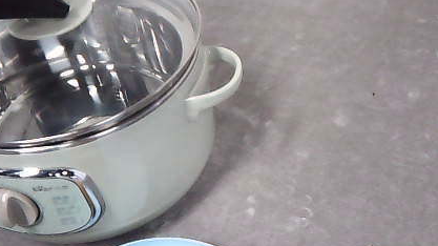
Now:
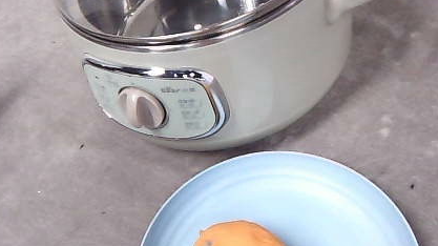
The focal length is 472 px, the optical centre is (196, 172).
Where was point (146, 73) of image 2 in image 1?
[17, 173]
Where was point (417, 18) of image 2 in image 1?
[269, 109]
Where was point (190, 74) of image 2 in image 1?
[62, 172]
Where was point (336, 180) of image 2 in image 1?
out of view
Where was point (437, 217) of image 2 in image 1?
out of view
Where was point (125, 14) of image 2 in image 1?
out of view
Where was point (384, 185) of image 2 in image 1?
out of view
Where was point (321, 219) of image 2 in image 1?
out of view
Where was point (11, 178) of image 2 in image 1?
out of view
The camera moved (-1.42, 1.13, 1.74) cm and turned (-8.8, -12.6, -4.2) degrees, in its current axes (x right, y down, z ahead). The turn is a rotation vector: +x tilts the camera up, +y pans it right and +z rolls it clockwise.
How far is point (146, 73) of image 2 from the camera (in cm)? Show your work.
In image 1: (17, 173)
Lens distortion: small
With the camera's turn undone = (17, 173) rotated by (8.8, 12.6, 4.2) degrees = (130, 93)
Parallax in y = 93 - 73 = 20 px
Pixels from centre = 93 - 172 = -79 px
Depth = (focal length * move down - pixels from centre * move ahead) / parallax = (472 * 1.13 - (-79) * 1.74) / 20 = (533.36 - (-137.46)) / 20 = 670.82 / 20 = 33.5 cm
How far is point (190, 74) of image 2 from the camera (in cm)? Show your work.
In image 1: (62, 172)
Lens distortion: small
With the camera's turn undone = (62, 172) rotated by (8.8, 12.6, 4.2) degrees = (171, 94)
Parallax in y = 94 - 74 = 20 px
Pixels from centre = 94 - 172 = -78 px
Depth = (focal length * move down - pixels from centre * move ahead) / parallax = (472 * 1.13 - (-78) * 1.74) / 20 = (533.36 - (-135.72)) / 20 = 669.08 / 20 = 33.5 cm
